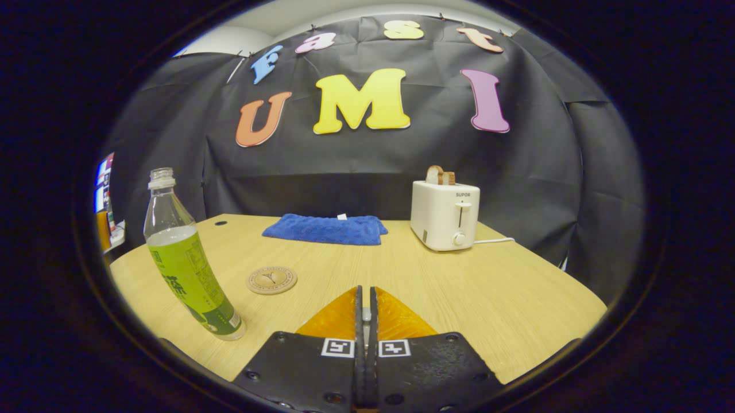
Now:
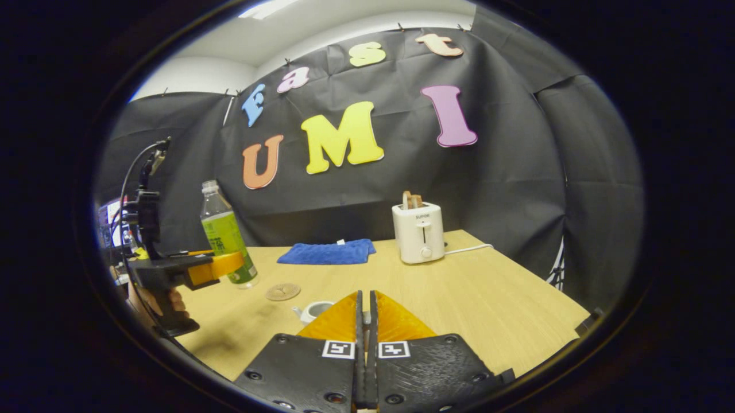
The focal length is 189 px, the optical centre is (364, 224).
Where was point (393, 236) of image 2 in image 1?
[407, 216]
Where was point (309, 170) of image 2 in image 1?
[316, 129]
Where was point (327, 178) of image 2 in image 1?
[337, 140]
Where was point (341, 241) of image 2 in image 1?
[342, 215]
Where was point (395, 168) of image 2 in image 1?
[421, 140]
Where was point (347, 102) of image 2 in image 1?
[375, 67]
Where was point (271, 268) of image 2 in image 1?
[254, 242]
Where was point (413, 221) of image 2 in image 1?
[452, 198]
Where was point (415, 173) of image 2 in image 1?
[442, 150]
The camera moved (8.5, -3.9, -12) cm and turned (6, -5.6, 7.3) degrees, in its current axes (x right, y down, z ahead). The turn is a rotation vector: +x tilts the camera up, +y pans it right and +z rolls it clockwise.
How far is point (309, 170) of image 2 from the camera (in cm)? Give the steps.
Match in image 1: (316, 129)
Lens distortion: too large to triangulate
Depth ≈ 80.3 cm
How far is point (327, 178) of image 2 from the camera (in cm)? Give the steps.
Match in image 1: (337, 140)
Lens distortion: too large to triangulate
Depth ≈ 78.0 cm
